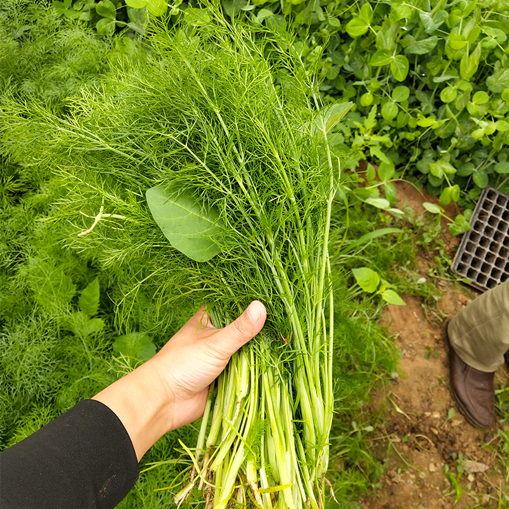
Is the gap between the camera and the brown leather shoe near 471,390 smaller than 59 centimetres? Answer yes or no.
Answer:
no
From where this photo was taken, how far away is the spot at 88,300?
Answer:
Depth: 88.2 centimetres.
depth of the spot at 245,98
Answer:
About 65.3 centimetres.
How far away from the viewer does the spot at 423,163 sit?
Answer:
Somewhere near 106.0 centimetres.
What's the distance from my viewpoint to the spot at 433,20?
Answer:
That's 94.2 centimetres.
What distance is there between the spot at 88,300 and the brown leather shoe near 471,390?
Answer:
~65.1 centimetres
